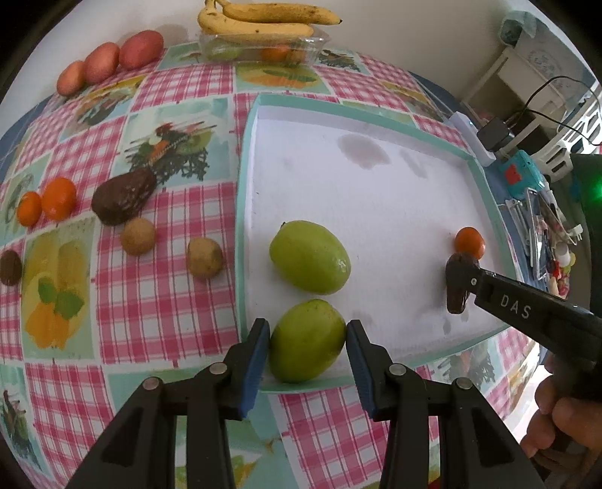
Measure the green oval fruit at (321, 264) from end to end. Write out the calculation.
Actual size ≈ 4.9 cm
Endpoints: (276, 235), (346, 280)
Apparent size = sqrt((346 - 276)^2 + (280 - 235)^2) = 83 px
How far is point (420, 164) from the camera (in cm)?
22.3
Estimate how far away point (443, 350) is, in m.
0.17
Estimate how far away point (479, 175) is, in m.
0.23
